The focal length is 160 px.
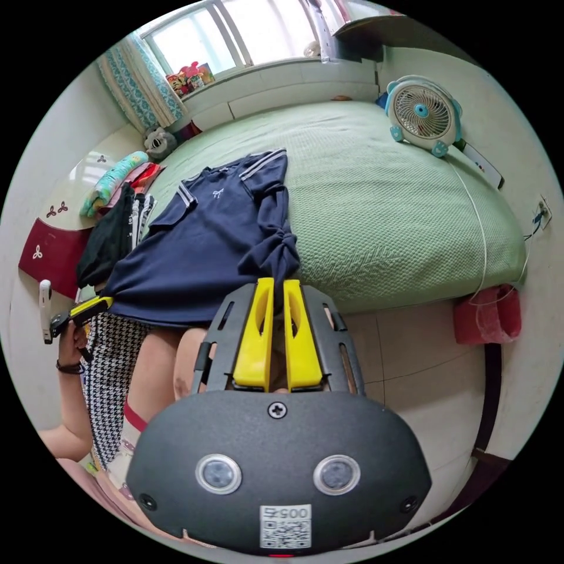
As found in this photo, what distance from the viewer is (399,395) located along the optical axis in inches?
21.04

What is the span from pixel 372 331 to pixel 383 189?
1.948ft

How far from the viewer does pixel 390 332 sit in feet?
2.138

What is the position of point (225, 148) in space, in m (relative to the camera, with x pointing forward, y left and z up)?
(0.648, 0.298, 0.718)

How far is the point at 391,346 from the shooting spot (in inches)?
24.73

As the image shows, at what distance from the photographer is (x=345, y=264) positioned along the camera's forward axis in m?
0.285

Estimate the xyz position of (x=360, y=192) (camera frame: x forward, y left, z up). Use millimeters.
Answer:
(329, -184, 223)

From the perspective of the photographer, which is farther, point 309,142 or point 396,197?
point 309,142

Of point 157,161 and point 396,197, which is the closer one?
point 396,197

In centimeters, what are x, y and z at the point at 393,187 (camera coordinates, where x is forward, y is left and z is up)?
(31.6, -28.1, 25.1)

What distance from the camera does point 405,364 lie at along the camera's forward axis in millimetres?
581

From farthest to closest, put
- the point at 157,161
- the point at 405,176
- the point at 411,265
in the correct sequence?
1. the point at 157,161
2. the point at 405,176
3. the point at 411,265

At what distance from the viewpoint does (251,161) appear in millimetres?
446

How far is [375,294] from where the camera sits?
0.942 ft

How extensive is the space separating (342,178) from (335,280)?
273mm

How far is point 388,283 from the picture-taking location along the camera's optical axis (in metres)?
0.277

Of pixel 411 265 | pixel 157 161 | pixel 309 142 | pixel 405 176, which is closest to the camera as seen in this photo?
pixel 411 265

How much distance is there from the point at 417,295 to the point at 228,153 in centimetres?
88.0

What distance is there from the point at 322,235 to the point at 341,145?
413 mm

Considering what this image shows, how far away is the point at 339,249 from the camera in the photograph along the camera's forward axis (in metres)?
0.289

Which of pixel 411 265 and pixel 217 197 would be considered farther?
pixel 217 197

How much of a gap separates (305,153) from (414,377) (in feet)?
3.329

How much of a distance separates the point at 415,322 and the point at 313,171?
0.781 m
